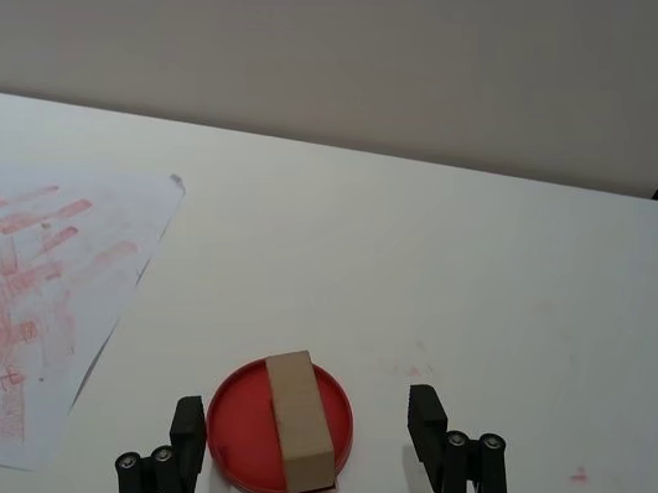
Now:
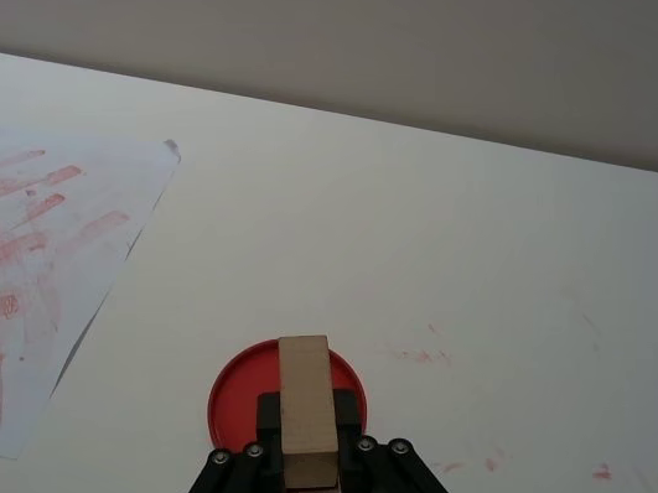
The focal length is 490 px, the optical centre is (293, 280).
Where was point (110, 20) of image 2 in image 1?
[118, 65]
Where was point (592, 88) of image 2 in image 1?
[563, 120]
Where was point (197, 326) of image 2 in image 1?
[203, 347]
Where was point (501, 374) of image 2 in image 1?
[484, 386]
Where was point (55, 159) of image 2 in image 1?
[67, 194]
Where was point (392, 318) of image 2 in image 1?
[383, 336]
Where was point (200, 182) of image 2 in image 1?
[203, 213]
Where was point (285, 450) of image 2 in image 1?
[286, 456]
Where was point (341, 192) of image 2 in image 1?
[334, 220]
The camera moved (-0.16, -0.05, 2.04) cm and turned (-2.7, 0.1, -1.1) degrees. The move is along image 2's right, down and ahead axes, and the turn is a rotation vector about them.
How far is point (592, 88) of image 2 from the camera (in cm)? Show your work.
Same point in image 1: (563, 120)
Lens distortion: small
Corrected for the turn = (563, 120) rotated by (2.7, -0.1, 1.1) degrees = (570, 100)
Disparity in x = 570 - 592 = -22 px
Pixels from centre = 570 - 293 = 277 px
Depth = (focal length · move right - pixels from centre · move ahead) / disparity = (490 · (-0.16) - 277 · 2.04) / (-22) = (-78.4 - 565.08) / (-22) = -643.48 / (-22) = 29.2 cm
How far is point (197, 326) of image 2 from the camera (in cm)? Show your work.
Same point in image 1: (203, 347)
Lens distortion: small
Corrected for the turn = (203, 347) rotated by (2.7, -0.1, 1.1) degrees = (202, 322)
Disparity in x = 202 - 197 = 5 px, too small to triangulate
Depth ≈ 23.6 cm
